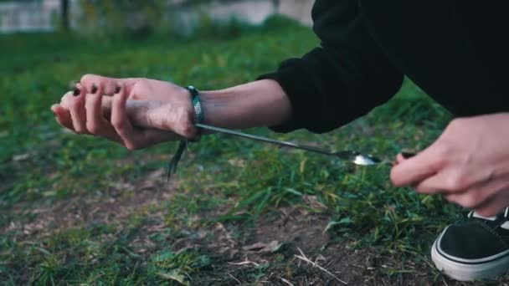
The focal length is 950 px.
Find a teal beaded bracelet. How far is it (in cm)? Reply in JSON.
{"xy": [186, 141], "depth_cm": 122.4}
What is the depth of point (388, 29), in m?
1.229
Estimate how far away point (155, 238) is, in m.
1.681
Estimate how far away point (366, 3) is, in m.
1.233
